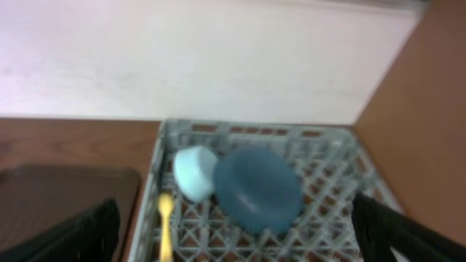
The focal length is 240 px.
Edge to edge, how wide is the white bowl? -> Something like 7.5 cm.
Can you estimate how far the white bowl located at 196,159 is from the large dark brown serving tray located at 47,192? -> Roughly 33.5 cm.
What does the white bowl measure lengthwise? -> Somewhere around 10.9 cm.
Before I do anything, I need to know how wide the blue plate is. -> Best guess: 17.8 cm.
